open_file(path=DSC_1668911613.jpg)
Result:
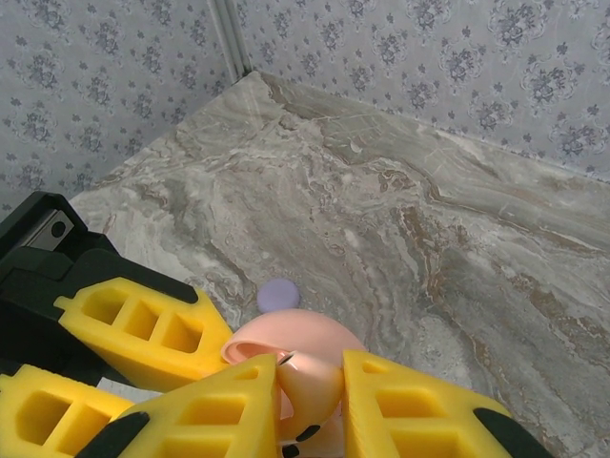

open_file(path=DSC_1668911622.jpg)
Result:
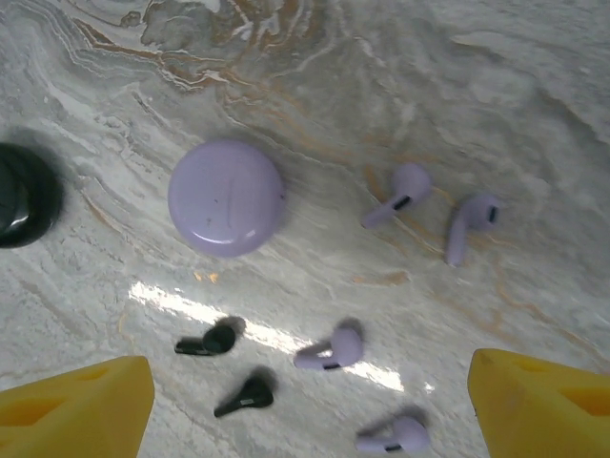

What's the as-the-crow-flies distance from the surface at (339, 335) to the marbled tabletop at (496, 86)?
12.2 cm
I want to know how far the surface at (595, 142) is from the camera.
14.6 cm
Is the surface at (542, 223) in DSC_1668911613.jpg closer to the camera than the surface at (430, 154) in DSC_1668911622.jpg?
No
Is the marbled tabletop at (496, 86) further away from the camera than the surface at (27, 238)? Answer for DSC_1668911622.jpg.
No
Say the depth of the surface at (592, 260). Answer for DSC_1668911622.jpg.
15.2 cm
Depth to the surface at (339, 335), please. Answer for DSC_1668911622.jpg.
16.5 cm
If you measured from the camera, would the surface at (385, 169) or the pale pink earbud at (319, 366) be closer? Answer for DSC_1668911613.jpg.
The pale pink earbud at (319, 366)
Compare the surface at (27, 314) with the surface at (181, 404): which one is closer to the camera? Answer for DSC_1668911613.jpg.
The surface at (181, 404)
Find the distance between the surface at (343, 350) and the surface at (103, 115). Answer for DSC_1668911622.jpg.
15.4 cm
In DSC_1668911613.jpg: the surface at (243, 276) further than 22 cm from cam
Yes
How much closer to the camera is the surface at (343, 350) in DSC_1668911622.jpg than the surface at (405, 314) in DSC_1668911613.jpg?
25.0 cm
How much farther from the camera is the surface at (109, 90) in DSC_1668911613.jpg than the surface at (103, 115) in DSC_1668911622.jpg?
48.4 cm
